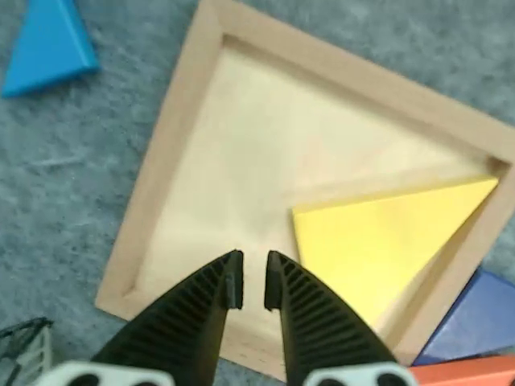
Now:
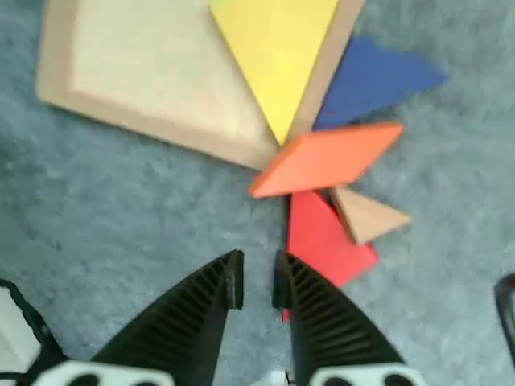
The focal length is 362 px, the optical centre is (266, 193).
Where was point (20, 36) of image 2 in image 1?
[103, 240]
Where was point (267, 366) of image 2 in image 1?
out of view
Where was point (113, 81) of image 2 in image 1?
hidden
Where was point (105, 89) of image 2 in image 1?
hidden
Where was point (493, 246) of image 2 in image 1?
out of view
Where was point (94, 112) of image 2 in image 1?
hidden
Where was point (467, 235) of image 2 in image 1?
out of view
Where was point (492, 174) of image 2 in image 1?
out of view
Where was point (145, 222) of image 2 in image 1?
out of view
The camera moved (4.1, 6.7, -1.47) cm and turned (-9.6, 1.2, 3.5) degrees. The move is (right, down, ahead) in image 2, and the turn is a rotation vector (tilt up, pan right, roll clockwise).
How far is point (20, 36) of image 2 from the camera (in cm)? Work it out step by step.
Match in image 1: (103, 240)
Lens distortion: small
With the camera's turn undone = (103, 240) rotated by (9.6, -1.2, -3.5) degrees = (97, 189)
Disparity in y = 189 - 36 = 153 px
Pixels from centre = 189 - 193 = -4 px
Depth = (focal length · move down - pixels from centre · move ahead) / disparity = (362 · 6.7 - (-4) · (-1.47)) / 153 = (2425.4 - 5.88) / 153 = 2419.52 / 153 = 15.8 cm
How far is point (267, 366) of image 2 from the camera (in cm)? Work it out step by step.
Match in image 1: out of view, so can't triangulate
Estimated depth ≈ 23.9 cm
